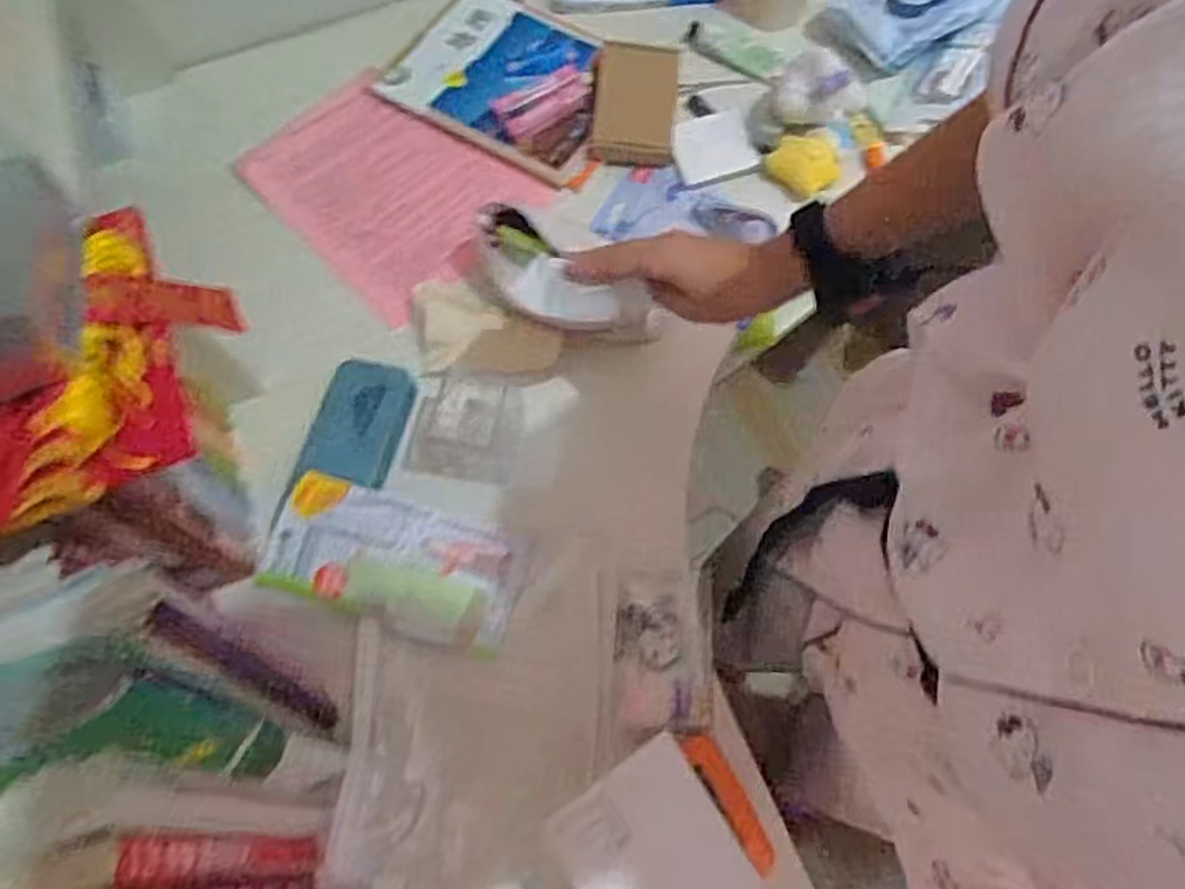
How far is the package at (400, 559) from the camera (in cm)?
65.9
